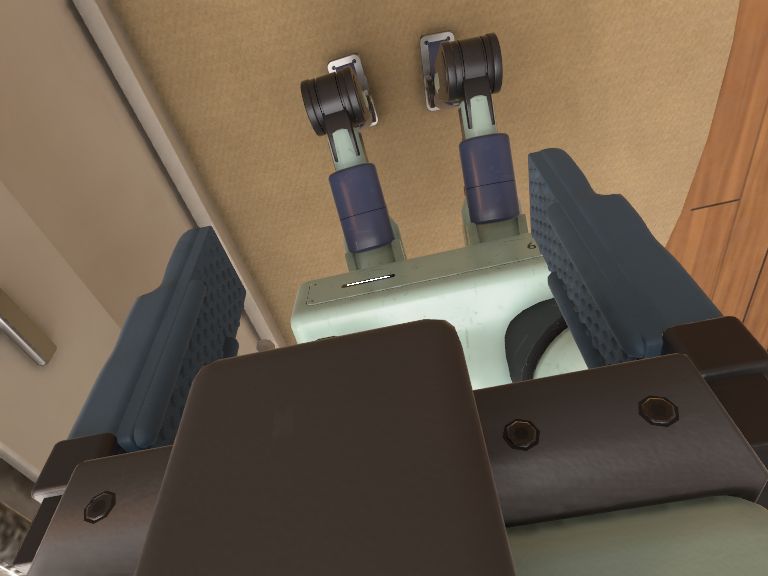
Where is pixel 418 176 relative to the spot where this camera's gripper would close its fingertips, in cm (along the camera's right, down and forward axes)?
(8.9, -26.1, 111.1)

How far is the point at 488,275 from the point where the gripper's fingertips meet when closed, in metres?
0.423

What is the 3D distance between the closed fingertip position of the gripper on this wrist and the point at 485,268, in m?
0.432

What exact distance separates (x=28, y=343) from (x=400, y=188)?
0.900 m

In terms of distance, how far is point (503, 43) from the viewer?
1078mm

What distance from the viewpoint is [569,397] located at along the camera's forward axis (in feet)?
0.229

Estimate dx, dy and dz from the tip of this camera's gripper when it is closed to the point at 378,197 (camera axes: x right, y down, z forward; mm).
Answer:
(-5, -112, 570)

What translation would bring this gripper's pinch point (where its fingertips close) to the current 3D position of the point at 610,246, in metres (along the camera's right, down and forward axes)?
(0.050, 0.010, -0.052)

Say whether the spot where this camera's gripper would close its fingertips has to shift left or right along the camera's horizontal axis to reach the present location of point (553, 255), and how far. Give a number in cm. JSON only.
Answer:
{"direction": "right", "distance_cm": 4.8}

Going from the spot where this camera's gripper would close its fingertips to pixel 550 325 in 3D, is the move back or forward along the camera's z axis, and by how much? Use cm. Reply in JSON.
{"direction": "forward", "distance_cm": 38.2}

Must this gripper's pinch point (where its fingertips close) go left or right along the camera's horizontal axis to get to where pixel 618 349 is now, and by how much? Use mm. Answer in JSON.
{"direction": "right", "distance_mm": 49}

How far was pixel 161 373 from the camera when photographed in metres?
0.108

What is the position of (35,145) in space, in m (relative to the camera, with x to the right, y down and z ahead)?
(-0.530, -0.217, 0.767)

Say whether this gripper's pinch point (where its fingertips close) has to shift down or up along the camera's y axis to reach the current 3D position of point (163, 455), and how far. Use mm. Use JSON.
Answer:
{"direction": "down", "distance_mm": 44}

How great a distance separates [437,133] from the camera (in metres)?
1.198

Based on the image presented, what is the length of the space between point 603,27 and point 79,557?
1.268 m

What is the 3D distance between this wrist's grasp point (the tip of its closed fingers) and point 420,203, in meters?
1.183

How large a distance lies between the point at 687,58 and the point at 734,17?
0.108 meters

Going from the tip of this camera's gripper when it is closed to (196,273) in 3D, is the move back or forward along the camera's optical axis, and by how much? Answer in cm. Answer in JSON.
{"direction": "back", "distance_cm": 2.1}

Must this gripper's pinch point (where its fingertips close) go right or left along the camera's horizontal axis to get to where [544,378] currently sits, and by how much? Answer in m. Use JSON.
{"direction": "right", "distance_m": 0.026}
